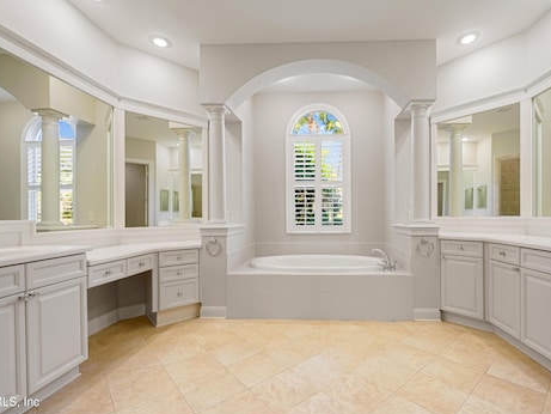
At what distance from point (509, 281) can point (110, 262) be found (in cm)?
325

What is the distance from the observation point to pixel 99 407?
1830 mm

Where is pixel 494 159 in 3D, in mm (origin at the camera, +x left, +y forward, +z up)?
(-2434, 2937, 525)

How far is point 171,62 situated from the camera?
363 cm

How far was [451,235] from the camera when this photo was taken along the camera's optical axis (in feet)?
9.17

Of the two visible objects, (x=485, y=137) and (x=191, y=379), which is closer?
(x=191, y=379)

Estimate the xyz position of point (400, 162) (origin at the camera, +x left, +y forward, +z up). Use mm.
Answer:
(-1639, 3577, 581)

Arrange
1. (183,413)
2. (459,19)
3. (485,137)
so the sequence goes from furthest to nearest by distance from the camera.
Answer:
1. (485,137)
2. (459,19)
3. (183,413)

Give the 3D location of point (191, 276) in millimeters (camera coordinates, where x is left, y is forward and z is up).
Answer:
(835, 3138, -722)

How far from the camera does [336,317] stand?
2.91 m

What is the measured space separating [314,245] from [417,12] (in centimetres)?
306

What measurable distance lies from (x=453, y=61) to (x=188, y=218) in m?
3.70

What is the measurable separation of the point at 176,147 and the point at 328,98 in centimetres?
230

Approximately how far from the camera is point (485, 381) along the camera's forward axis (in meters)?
1.77

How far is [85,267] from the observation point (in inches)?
86.5

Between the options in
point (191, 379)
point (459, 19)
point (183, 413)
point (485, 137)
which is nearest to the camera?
point (183, 413)

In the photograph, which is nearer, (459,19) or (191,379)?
(191,379)

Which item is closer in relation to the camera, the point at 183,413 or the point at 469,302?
the point at 183,413

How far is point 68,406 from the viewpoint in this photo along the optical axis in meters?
1.86

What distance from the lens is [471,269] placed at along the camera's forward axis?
2535mm

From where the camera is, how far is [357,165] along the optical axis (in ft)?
14.1

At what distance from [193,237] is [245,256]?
2.42ft

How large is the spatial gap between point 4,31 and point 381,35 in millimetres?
3024
